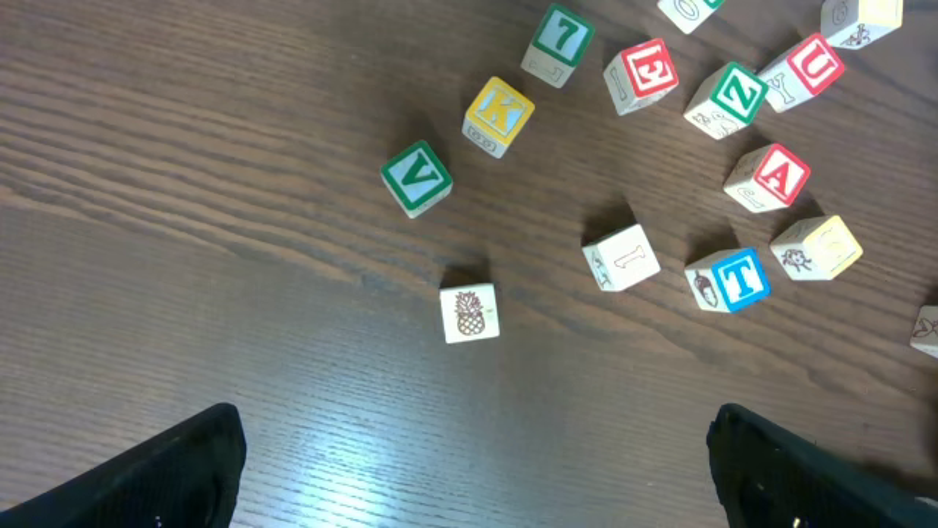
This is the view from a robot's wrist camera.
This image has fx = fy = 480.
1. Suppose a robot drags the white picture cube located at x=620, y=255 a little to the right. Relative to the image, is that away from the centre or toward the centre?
Away from the centre.
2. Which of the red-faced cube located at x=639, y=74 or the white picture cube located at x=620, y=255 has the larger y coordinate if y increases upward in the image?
The red-faced cube.
